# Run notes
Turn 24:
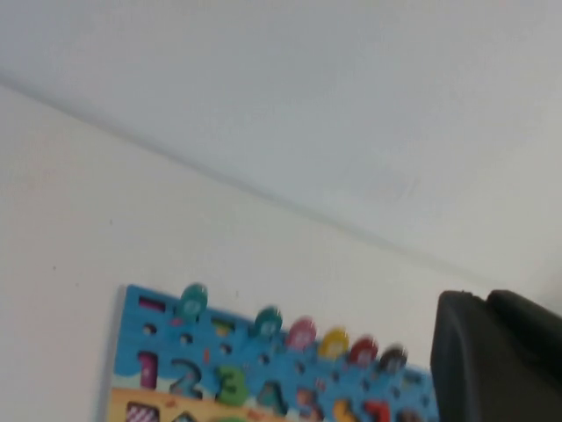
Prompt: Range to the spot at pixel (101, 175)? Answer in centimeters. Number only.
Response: 60.7

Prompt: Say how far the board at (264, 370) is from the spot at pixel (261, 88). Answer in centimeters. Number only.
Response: 34.3

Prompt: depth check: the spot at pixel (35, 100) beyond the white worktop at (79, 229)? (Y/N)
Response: Y.

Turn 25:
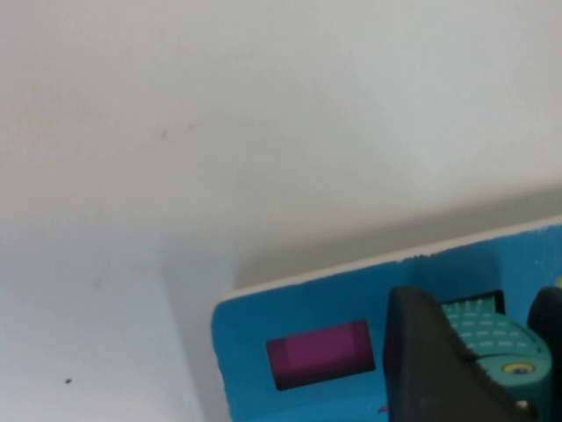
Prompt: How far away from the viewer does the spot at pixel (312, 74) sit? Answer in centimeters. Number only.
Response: 11.7

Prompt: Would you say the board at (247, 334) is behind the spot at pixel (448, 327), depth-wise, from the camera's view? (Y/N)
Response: Y.

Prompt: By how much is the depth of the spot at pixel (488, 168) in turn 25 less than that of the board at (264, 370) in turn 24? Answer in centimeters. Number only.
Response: 34.9

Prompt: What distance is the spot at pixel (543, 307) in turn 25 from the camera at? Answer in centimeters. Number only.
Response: 10.3

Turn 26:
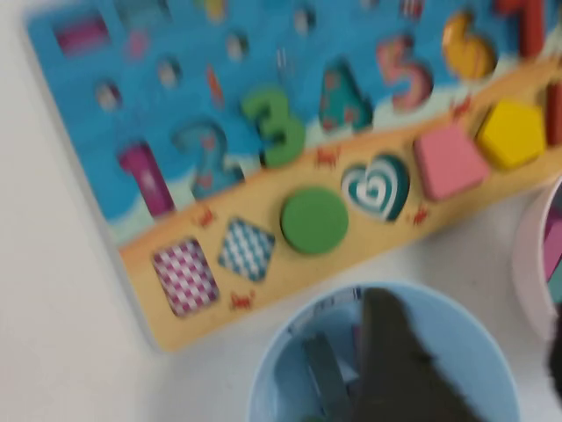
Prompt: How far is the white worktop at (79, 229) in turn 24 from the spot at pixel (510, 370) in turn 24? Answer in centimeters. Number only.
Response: 48.6

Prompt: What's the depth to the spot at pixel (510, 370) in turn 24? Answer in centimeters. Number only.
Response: 7.9

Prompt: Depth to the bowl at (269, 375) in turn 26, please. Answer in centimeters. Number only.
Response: 24.7

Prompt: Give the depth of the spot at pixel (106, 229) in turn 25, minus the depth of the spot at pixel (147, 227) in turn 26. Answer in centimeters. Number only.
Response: -14.5

